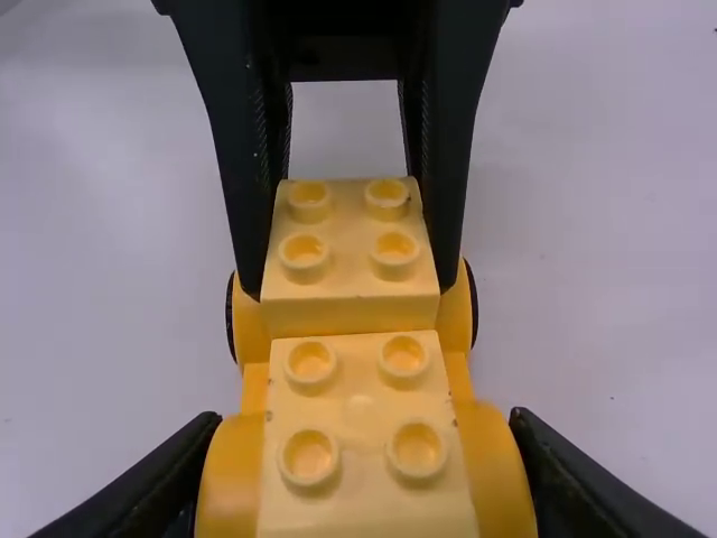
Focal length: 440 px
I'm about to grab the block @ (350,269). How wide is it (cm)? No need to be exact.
3 cm
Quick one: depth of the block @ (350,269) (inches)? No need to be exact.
3 in
